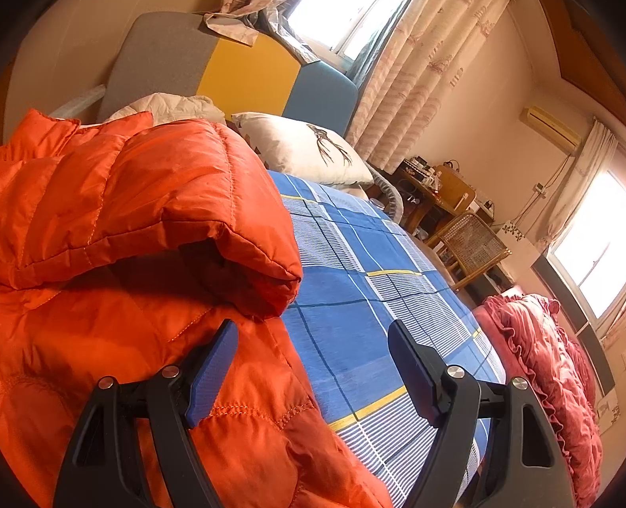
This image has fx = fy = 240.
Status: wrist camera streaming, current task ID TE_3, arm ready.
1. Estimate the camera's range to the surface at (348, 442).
~0.128 m.
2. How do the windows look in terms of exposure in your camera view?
Very bright and overexposed.
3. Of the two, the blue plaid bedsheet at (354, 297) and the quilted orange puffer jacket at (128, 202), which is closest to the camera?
The quilted orange puffer jacket.
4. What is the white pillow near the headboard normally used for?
It is normally used to support the head while someone sleeps or rests.
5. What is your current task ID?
My current task ID is TE_3.
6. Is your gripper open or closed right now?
My gripper is open, with its two fingers spread wide apart.
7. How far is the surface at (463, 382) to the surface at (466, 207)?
~1.979 m.
